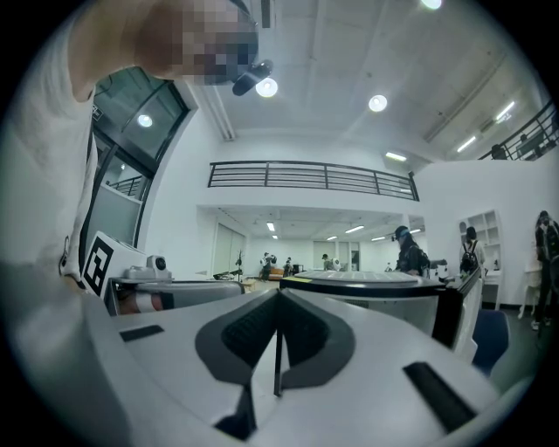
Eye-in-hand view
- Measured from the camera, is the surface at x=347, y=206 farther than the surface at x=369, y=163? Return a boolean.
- False
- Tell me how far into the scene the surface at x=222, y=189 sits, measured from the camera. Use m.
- Roughly 3.05 m
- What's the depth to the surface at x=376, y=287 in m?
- Roughly 0.24 m
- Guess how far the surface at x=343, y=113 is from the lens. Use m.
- Roughly 2.97 m
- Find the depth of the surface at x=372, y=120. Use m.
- Roughly 3.05 m
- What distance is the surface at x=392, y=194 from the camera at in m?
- Roughly 3.26 m
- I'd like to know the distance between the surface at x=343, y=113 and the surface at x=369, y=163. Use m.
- Roughly 1.74 m
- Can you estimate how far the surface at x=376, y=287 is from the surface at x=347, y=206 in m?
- Roughly 3.05 m
